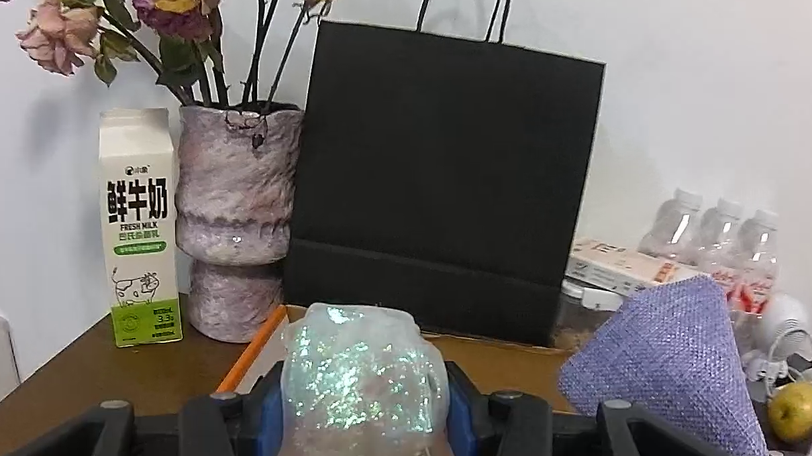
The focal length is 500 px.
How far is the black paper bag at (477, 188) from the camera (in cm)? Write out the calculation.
Real size: about 25.0 cm
Edge pixels: (299, 160), (579, 204)
Apparent size = sqrt((579 - 299)^2 + (204 - 160)^2) = 283 px
Depth = focal length * real size / apparent size = 500 * 25.0 / 283 = 44.2 cm
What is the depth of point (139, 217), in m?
0.44
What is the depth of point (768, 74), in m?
0.43
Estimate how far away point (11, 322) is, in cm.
72.9
